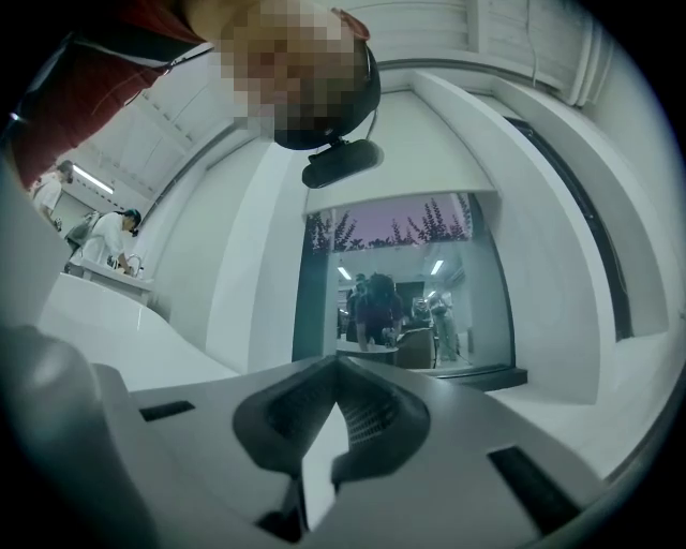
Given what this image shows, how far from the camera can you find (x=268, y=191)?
20.89 inches

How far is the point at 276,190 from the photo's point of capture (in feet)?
1.695

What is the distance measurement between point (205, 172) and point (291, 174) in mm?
2167

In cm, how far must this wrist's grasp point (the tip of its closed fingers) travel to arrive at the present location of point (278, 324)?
41.6

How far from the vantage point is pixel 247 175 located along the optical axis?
1065mm

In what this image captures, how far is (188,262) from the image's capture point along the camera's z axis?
97.9 cm

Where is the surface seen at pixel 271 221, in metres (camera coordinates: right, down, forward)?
(-0.211, -0.172, 0.473)

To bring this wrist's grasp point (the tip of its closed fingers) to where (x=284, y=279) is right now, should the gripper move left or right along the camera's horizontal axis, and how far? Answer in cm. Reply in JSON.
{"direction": "left", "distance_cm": 17.4}

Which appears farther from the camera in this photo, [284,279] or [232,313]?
[284,279]

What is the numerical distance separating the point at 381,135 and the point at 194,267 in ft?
4.702

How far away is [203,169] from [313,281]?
7.669 ft

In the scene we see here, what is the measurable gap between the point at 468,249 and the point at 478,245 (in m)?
0.109

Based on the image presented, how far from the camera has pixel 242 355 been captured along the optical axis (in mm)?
346

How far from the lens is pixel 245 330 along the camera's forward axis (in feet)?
1.199

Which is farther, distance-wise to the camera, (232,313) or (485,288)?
(485,288)

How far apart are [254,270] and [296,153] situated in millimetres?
570

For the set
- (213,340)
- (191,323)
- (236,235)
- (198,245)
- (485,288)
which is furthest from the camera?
(198,245)

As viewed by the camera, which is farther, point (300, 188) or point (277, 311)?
point (300, 188)

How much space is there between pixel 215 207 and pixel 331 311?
4.065 feet

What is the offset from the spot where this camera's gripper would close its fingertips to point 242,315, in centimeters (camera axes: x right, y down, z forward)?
(-24.5, 5.0, 27.7)

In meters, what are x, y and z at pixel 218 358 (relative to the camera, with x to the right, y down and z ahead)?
(-0.339, 0.231, 0.365)

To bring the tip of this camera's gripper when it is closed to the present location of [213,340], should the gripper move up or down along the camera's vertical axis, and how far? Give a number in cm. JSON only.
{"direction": "down", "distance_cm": 13.5}

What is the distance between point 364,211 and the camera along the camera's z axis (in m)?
0.842

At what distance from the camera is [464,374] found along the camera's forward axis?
0.483m

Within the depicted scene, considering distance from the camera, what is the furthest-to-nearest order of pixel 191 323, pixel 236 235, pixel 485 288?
1. pixel 191 323
2. pixel 485 288
3. pixel 236 235

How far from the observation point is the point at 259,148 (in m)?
1.205

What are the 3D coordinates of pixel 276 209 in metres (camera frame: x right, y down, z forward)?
(-0.208, -0.220, 0.494)
